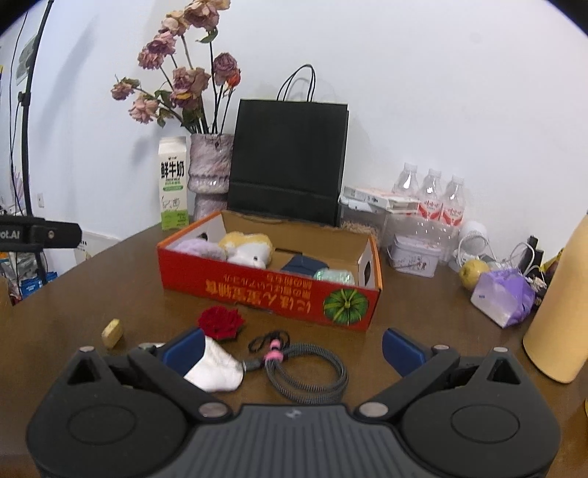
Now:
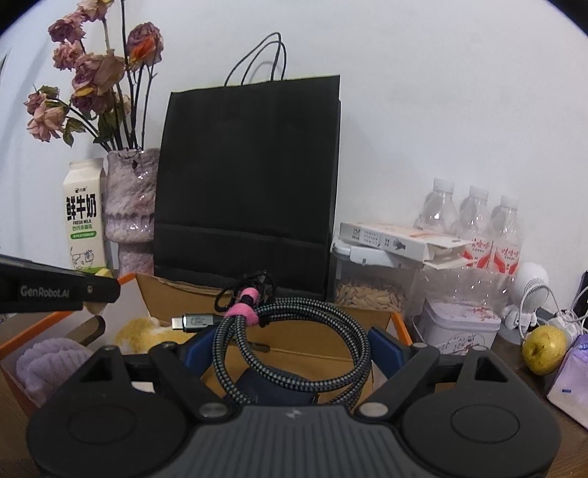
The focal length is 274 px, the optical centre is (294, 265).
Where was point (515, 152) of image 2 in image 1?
[467, 146]
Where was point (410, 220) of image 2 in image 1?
[388, 187]
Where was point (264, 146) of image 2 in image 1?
[302, 141]
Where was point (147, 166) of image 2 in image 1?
[224, 145]
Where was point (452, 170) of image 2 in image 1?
[419, 156]
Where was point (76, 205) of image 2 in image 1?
[169, 168]
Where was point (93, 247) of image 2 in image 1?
[180, 196]
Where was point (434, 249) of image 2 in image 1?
[393, 202]
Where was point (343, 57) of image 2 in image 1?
[352, 78]
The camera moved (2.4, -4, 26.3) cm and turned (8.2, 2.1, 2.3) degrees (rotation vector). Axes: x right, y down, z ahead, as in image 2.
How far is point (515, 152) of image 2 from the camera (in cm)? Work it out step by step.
Same point in image 1: (467, 146)
Lens distortion: too large to triangulate
Depth ~ 32.0 cm
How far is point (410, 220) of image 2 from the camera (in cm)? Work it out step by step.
Same point in image 1: (388, 187)
Lens distortion: too large to triangulate
Depth ~ 40.0 cm
